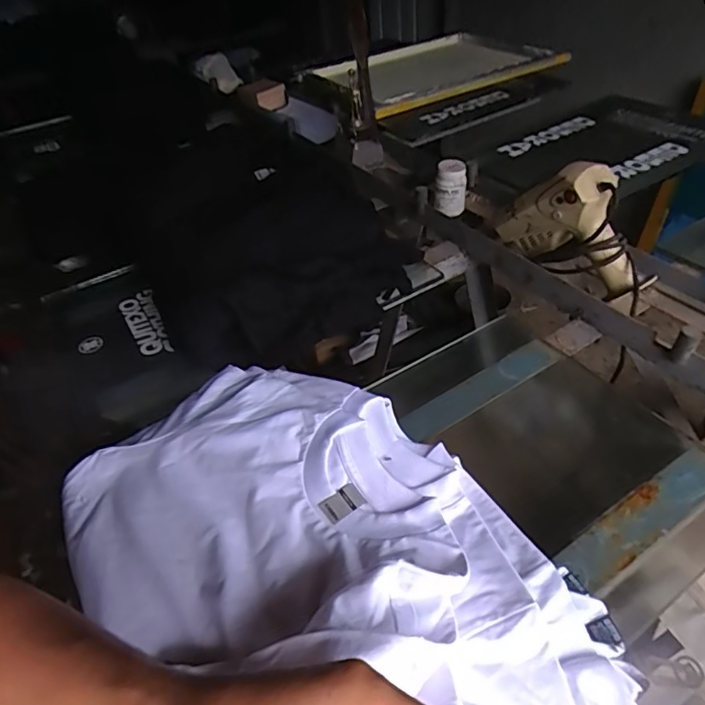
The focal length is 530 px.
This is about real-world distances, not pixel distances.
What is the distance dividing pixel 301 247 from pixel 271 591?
0.471 m

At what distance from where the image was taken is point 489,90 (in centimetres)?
195.4

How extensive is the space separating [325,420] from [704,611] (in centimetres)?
87.8

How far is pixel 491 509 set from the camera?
21.00 inches

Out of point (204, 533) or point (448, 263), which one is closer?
point (204, 533)

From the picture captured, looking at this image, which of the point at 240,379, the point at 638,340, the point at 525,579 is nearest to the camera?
the point at 525,579

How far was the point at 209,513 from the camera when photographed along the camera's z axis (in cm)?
55.3

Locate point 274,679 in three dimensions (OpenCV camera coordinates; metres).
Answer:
(-0.034, 0.142, 0.230)

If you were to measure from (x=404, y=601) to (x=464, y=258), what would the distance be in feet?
2.628

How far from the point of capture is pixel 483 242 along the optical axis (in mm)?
1126

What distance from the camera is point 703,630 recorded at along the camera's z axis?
37.66 inches

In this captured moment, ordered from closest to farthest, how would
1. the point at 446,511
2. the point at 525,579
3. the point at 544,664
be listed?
the point at 544,664, the point at 525,579, the point at 446,511

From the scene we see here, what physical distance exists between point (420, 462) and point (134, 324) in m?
0.610

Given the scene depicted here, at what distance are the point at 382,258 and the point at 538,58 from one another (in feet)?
6.093

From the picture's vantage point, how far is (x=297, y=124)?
1789mm

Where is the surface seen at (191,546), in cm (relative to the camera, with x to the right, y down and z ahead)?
(-16.1, 19.5, 53.4)

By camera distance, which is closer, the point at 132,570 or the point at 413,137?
the point at 132,570

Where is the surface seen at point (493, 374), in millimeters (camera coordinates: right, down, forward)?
(206, 31, 772)

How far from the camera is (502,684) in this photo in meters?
0.406

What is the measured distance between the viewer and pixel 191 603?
504 mm

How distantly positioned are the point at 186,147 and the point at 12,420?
1.109 meters

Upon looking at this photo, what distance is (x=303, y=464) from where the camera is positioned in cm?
57.6

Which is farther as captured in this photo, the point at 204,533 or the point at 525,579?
the point at 204,533
